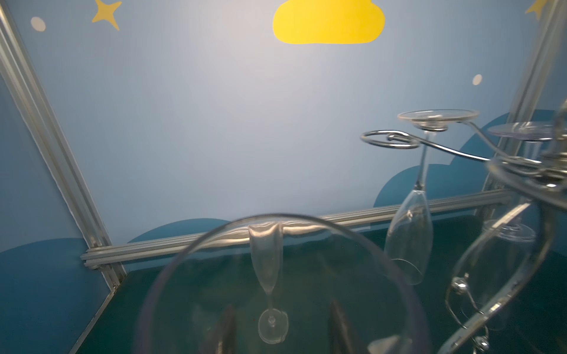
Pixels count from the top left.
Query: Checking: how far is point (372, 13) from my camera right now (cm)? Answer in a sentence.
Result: Point (372, 13) appears at a camera distance of 43.0 centimetres.
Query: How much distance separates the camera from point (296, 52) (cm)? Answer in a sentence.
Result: The depth of point (296, 52) is 43.0 centimetres.
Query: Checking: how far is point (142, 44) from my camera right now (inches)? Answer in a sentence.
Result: The distance between the lens and point (142, 44) is 15.0 inches.
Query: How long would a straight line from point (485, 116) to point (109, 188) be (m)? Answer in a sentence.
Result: The distance from point (485, 116) to point (109, 188) is 1.023 metres.
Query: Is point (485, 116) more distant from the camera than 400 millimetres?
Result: Yep.
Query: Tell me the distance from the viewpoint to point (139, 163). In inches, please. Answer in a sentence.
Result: Point (139, 163) lies at roughly 17.9 inches from the camera.
